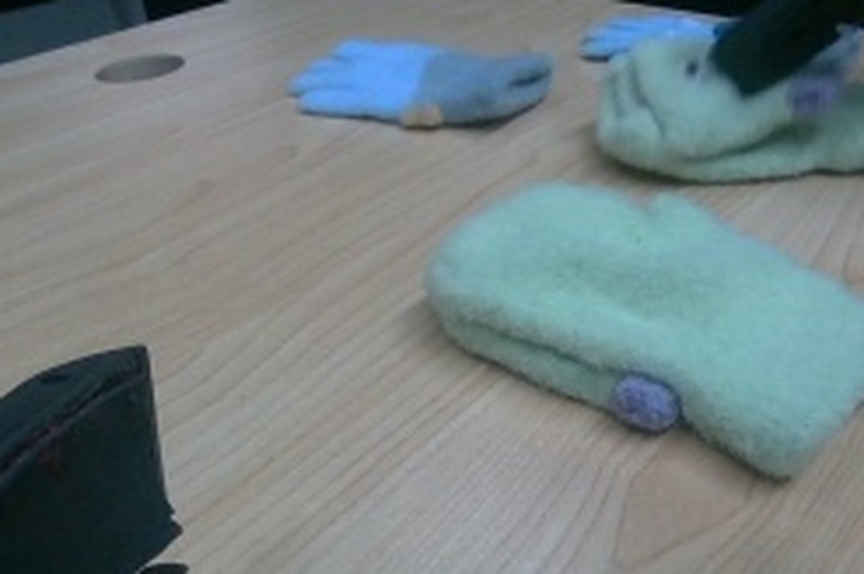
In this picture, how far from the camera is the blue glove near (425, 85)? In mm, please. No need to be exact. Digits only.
348

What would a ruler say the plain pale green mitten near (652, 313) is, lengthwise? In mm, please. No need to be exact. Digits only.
106

